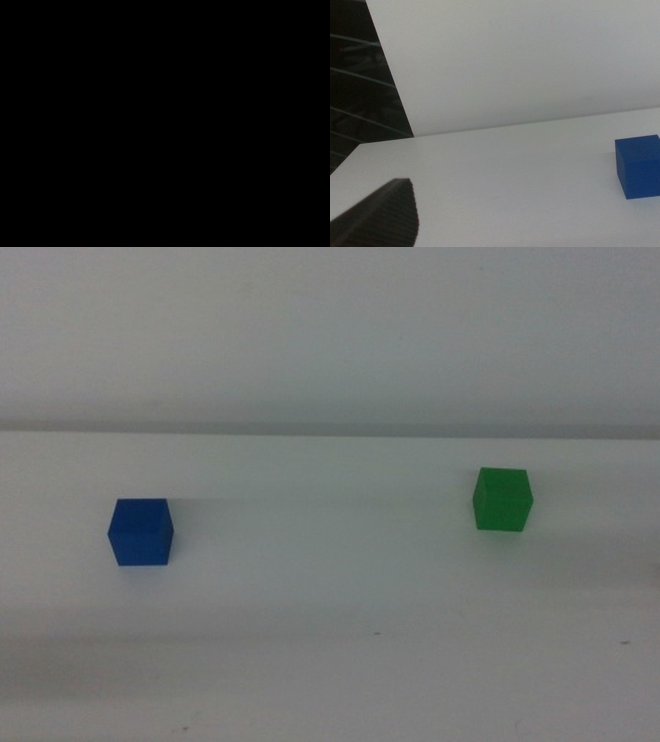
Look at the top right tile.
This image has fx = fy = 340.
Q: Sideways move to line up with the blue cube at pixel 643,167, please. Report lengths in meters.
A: right: 0.115 m
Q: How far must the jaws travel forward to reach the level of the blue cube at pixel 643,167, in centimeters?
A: 22.5 cm
